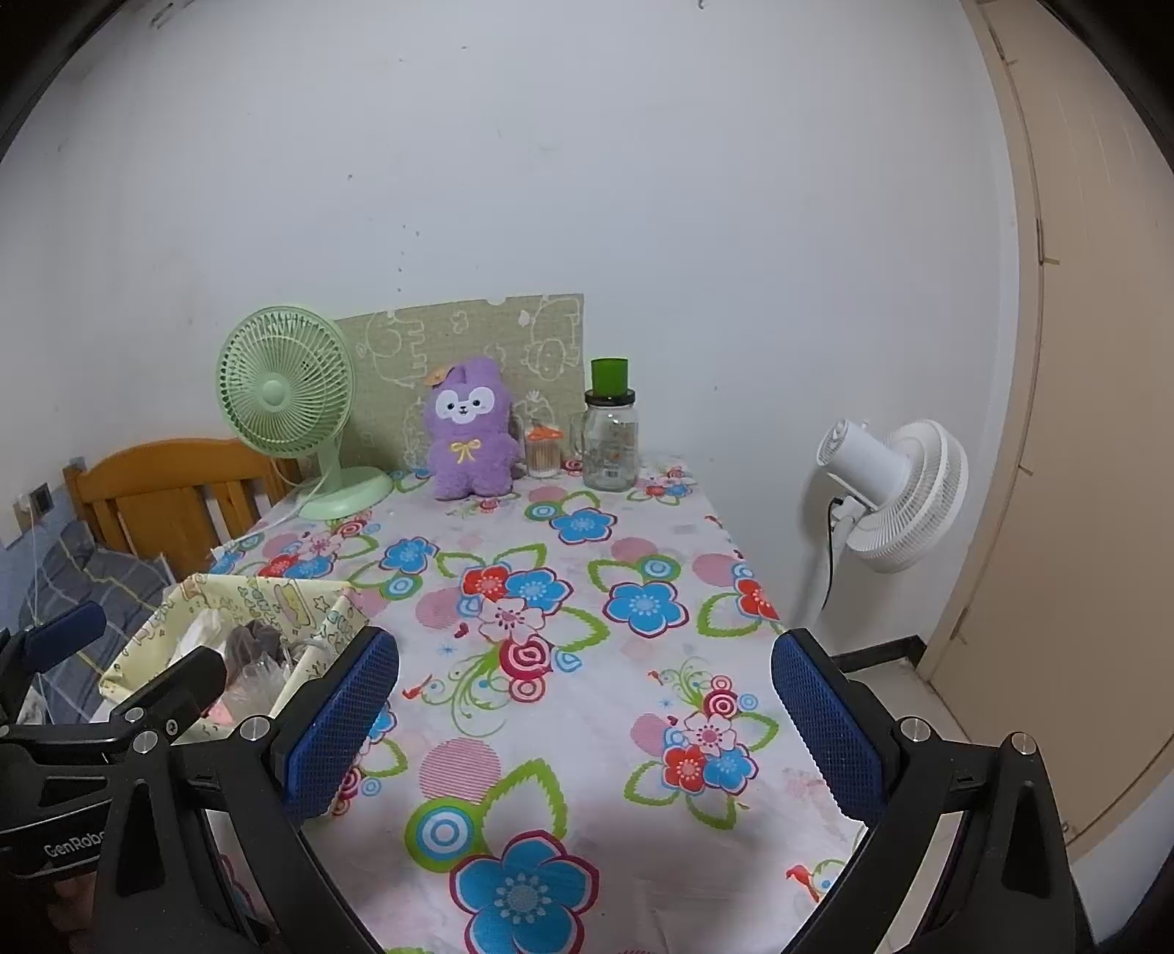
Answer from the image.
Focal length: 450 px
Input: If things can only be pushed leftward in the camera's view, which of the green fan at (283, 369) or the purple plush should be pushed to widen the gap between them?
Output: the green fan
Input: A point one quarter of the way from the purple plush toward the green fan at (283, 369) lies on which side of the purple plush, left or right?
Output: left
